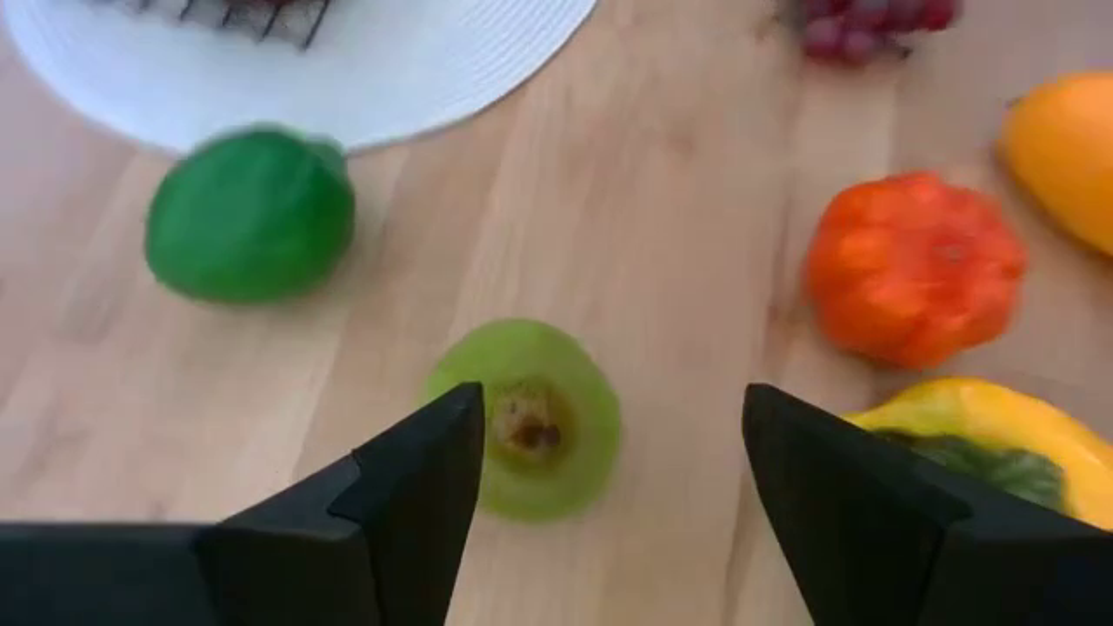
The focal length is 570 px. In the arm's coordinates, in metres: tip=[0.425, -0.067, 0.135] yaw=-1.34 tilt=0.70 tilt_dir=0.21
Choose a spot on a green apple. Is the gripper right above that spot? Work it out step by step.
Green apple: at (527, 418)
Spot straight below the gripper: (581, 473)
Gap right in the picture ≈ -0.019 m
Gap up in the picture ≈ 0.008 m
Picture right, in the arm's axes = (cos(yaw), sin(yaw)) = (cos(-1.34), sin(-1.34)) = (0.229, -0.973)
Picture up, in the arm's axes = (-sin(yaw), cos(yaw)) = (0.973, 0.229)
Move = gap right × picture right + gap up × picture up = -0.019 × (0.229, -0.973) + 0.008 × (0.973, 0.229) = (0.003, 0.020) m
Target = tip + move = (0.425, -0.067) + (0.003, 0.020) = (0.428, -0.047) m
Length of the move = √(0.003² + 0.020²) = 0.02022 m
Lined up (within 0.02 m)? 0.02022 ≥ 0.02, so no
